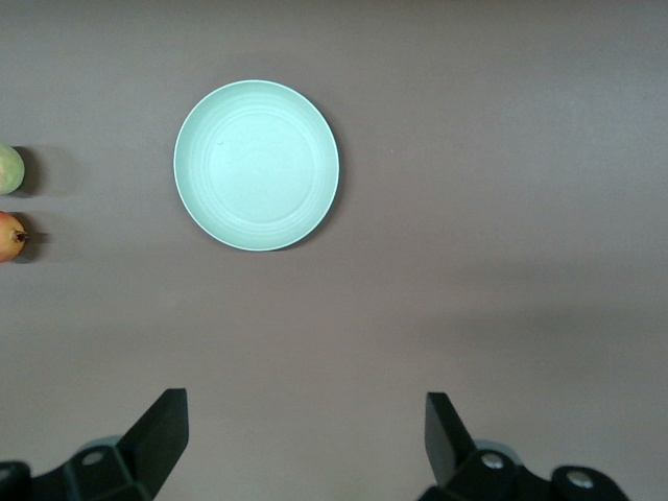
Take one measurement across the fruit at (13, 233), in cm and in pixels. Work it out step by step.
Real span ≈ 5.8 cm
Edge pixels: (13, 217), (13, 258)
Span in the image = 258 - 217 = 41 px
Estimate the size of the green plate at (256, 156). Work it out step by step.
Real span ≈ 22.9 cm
Edge pixels: (256, 80), (256, 249)
Span in the image = 249 - 80 = 169 px
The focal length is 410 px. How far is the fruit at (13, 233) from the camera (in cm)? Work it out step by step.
Distance = focal length × real span / span in the image = 410 × 5.8 / 41 = 58.0 cm
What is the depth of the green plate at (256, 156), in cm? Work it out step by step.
Distance = focal length × real span / span in the image = 410 × 22.9 / 169 = 55.6 cm
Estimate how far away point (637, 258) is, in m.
0.557
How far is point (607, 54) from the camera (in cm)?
51.8
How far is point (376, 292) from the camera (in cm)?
59.0
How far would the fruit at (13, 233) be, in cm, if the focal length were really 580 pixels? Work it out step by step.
Distance = focal length × real span / span in the image = 580 × 5.8 / 41 = 82.0 cm
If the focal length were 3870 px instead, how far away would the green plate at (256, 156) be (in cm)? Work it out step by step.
Distance = focal length × real span / span in the image = 3870 × 22.9 / 169 = 524.4 cm
